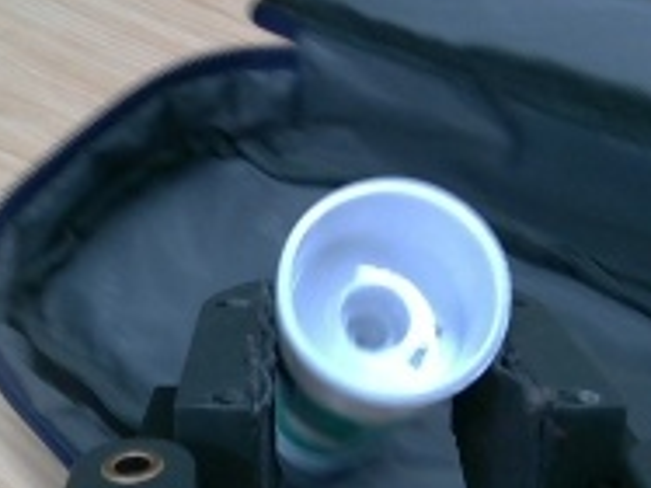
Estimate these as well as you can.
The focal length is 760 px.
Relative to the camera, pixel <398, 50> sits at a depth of 8 inches.
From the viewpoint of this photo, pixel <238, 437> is 3 inches away.
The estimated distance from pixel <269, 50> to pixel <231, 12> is 4 inches.
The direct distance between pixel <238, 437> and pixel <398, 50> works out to 6 inches.
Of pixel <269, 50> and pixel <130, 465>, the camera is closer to pixel <130, 465>.
